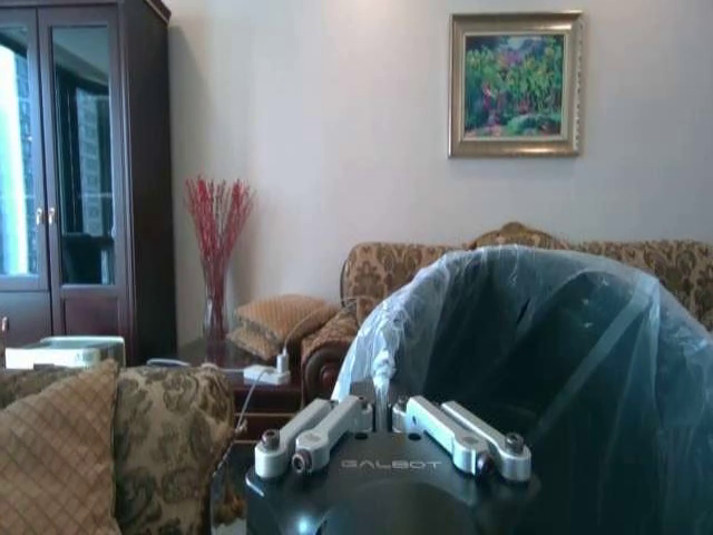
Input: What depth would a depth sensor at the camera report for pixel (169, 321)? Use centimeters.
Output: 232 cm
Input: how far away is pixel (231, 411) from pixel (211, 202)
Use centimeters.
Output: 141 cm
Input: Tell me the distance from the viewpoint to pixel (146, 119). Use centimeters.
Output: 213 cm
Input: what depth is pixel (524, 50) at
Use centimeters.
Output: 226 cm
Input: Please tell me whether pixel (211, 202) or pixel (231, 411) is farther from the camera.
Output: pixel (211, 202)
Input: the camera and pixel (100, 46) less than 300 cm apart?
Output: yes
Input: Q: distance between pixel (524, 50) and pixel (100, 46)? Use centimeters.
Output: 247 cm
